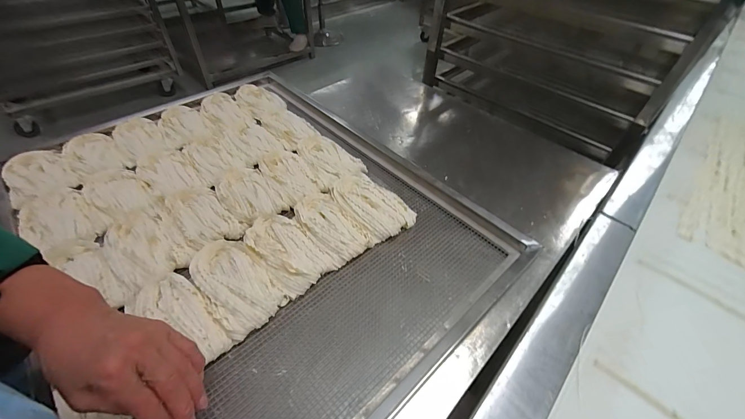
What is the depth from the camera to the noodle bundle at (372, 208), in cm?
55.6
